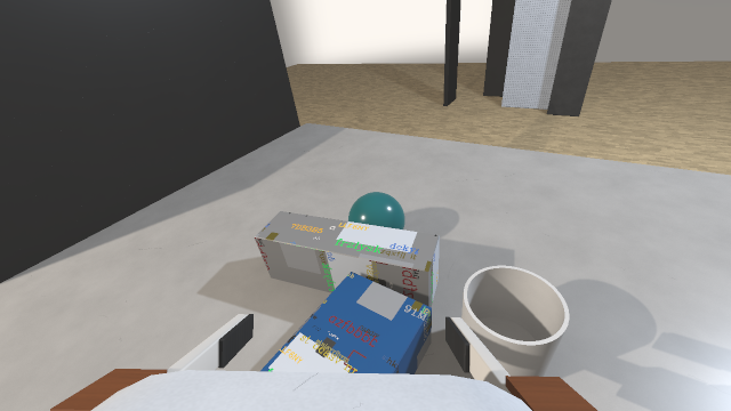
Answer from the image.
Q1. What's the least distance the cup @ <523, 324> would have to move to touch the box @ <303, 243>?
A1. 3.0 centimetres

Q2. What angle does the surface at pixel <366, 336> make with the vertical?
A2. 90°

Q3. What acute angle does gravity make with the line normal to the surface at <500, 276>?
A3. 89°

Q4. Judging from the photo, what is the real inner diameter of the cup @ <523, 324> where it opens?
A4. 6.2 centimetres

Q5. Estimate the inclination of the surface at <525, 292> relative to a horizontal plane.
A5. 89°

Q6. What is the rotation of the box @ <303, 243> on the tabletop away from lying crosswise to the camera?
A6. 22°

